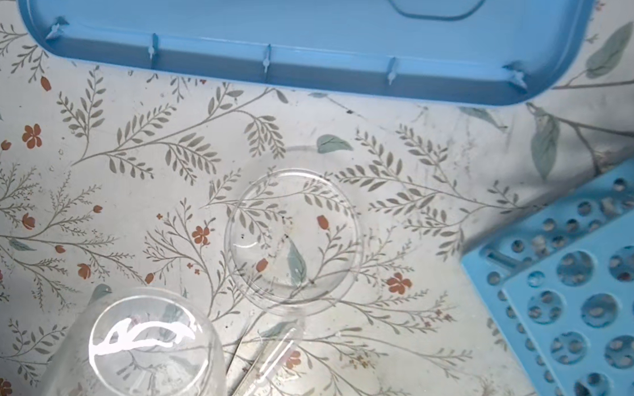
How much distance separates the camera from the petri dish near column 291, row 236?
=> around 26.7 cm
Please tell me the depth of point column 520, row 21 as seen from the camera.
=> around 26.1 cm
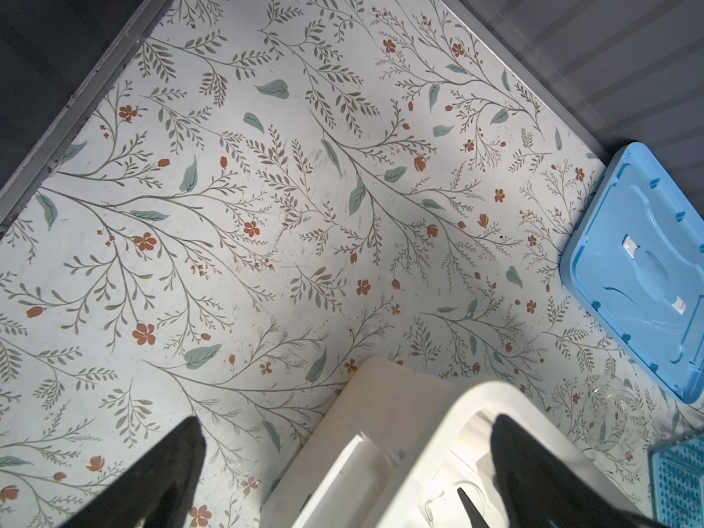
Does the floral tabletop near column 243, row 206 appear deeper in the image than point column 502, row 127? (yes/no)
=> no
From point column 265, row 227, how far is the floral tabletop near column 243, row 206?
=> around 2.8 cm
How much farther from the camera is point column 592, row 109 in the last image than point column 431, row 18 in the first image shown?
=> 17.8 cm
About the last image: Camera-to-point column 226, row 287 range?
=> around 28.0 cm
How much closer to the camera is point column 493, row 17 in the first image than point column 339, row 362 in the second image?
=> 5.2 cm
